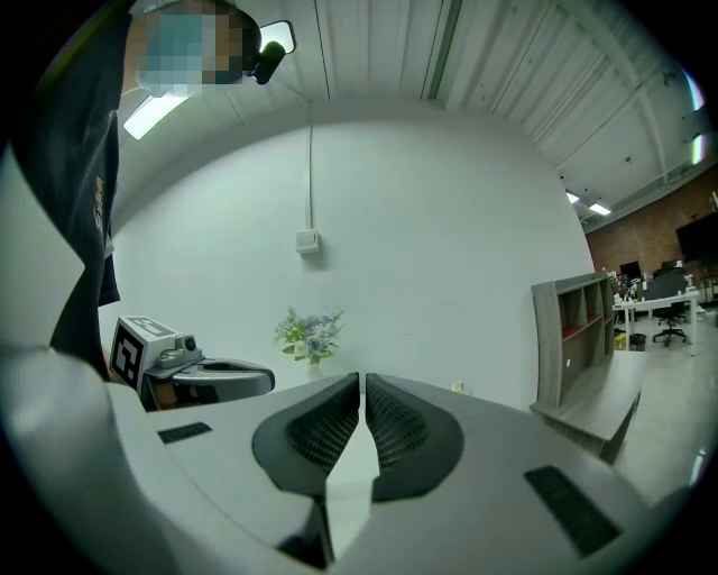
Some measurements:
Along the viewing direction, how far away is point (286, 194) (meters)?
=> 0.745 meters
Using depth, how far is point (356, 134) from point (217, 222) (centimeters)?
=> 95.4 centimeters
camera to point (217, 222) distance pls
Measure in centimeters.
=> 74.5 centimeters
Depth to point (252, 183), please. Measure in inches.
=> 30.3 inches
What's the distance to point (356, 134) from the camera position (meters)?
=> 0.805 meters
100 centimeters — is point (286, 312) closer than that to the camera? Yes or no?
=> Yes
